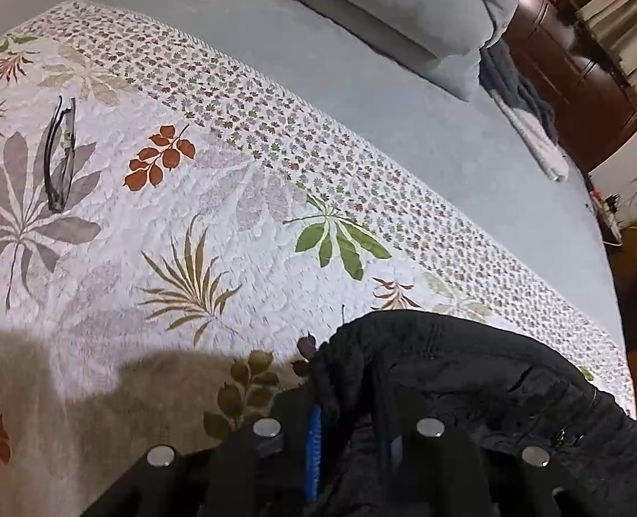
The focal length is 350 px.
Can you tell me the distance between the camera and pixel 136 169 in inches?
12.04

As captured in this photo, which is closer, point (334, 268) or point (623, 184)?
point (334, 268)

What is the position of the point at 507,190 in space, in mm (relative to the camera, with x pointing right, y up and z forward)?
(446, 170, 727)

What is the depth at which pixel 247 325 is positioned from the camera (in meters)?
0.300

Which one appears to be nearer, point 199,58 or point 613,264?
point 199,58

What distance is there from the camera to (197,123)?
0.372 m

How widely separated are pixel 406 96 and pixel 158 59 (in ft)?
1.671

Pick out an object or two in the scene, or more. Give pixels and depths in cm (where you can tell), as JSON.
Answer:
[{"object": "leaf-print quilt", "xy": [120, 259], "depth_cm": 26.3}, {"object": "black pants", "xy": [486, 388]}]

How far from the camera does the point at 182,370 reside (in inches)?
9.88

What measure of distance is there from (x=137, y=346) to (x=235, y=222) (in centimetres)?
15.7

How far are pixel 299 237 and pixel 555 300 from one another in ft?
1.955

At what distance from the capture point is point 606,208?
149.7 centimetres

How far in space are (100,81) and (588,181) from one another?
6.721 ft

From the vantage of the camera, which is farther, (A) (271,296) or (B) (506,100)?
(B) (506,100)

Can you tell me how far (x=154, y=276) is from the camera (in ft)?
0.898

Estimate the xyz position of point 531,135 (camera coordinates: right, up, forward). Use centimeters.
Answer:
(70.5, 43.4, 96.1)

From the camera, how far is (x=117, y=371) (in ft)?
0.725

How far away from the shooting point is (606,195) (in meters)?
1.556
